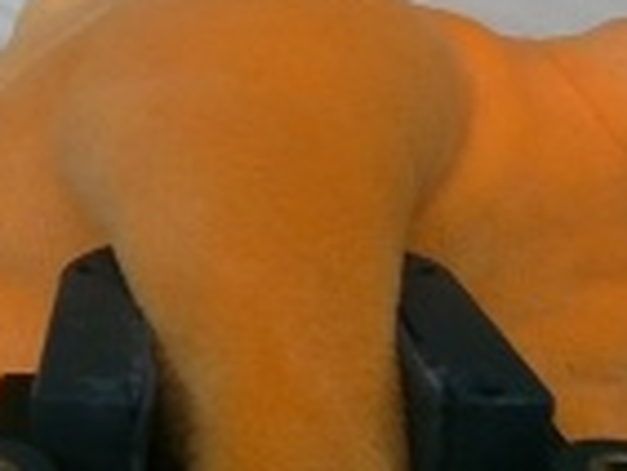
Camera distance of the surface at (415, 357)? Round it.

Approximately 0.08 metres.

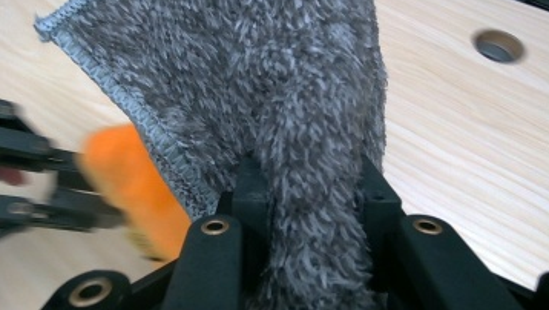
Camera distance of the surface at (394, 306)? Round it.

Approximately 0.07 metres.

